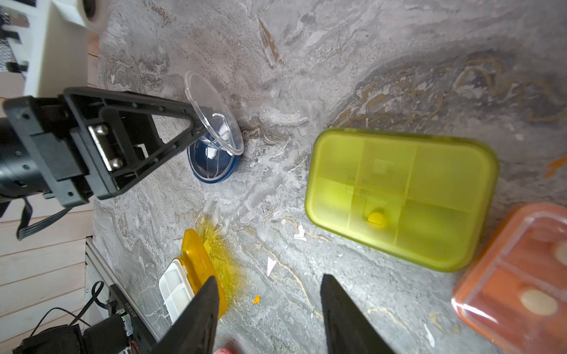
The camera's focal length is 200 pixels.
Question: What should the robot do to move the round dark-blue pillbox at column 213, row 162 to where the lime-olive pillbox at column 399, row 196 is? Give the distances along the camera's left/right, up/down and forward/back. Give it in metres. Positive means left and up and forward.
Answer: [-0.142, -0.024, -0.103]

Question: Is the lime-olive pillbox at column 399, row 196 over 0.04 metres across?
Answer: yes

